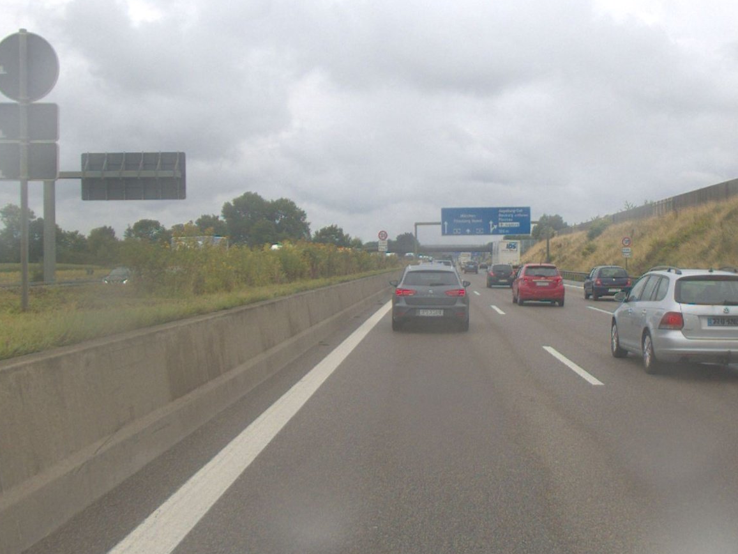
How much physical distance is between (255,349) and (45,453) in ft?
23.1

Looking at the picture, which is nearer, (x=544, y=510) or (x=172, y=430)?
(x=544, y=510)

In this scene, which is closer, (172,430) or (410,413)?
(172,430)

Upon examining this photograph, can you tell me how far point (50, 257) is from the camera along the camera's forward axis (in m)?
68.1

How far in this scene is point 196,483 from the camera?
7263 mm

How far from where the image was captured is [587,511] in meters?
6.34

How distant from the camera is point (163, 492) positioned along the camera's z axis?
22.6 ft

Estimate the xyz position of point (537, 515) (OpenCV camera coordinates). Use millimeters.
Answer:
(1017, 1379, 6207)

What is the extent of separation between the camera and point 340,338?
20444 mm

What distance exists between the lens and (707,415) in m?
10.2

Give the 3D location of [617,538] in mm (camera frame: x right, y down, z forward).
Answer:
(1384, 1392, 5671)

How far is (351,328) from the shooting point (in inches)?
922

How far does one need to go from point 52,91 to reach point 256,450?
556 centimetres

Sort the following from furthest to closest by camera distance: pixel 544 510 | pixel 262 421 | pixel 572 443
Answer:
pixel 262 421 > pixel 572 443 > pixel 544 510

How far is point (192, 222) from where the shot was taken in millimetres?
21364

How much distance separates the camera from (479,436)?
30.0 feet

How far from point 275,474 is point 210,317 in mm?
3553

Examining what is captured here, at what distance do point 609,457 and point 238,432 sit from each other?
11.1 feet

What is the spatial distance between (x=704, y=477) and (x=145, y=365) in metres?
4.33

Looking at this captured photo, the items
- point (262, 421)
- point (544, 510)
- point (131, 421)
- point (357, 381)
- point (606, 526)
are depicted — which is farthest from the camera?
point (357, 381)

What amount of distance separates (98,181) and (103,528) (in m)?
65.1

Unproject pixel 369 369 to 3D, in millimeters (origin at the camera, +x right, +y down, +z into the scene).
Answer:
(11, 1259, 14879)

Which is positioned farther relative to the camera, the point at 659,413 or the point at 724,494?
the point at 659,413
